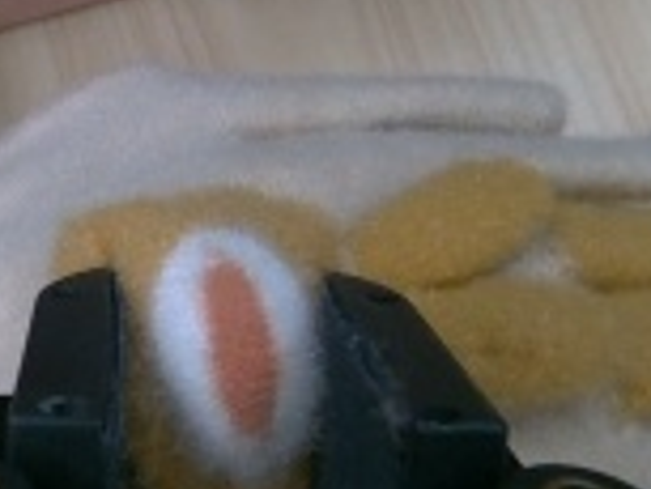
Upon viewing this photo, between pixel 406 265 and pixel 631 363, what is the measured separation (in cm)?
2.5

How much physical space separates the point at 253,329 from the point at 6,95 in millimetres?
146

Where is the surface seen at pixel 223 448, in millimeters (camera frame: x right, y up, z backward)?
(-9, -18, -83)

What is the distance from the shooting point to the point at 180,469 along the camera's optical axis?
3.27 inches

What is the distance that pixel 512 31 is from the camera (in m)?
0.241

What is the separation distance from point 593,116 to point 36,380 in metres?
0.195

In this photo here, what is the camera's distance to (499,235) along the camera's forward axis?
0.107m

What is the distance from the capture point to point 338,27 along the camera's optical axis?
23.2cm

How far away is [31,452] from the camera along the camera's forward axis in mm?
62

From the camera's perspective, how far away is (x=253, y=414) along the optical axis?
0.083 metres

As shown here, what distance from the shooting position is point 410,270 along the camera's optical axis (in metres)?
0.103

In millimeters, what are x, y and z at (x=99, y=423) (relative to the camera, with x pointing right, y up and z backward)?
(-16, -13, -63)

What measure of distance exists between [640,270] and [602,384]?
1.7 cm

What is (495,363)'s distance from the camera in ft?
0.323

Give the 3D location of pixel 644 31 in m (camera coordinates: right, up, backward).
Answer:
(0.075, 0.052, -0.249)

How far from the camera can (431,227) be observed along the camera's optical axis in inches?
4.13
